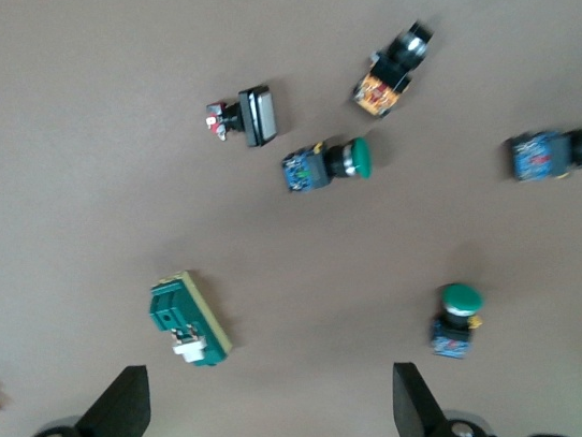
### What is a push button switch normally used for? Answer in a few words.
Opening or closing an electrical circuit

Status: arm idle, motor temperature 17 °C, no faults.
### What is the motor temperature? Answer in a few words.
17 °C

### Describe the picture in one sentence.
Several small electrical switches and components, some with green caps, lie scattered on a plain grey surface, with dark gripper fingers at the bottom edge.

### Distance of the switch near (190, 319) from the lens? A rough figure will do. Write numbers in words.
four hundred seventy-eight millimetres

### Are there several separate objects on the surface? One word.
Yes

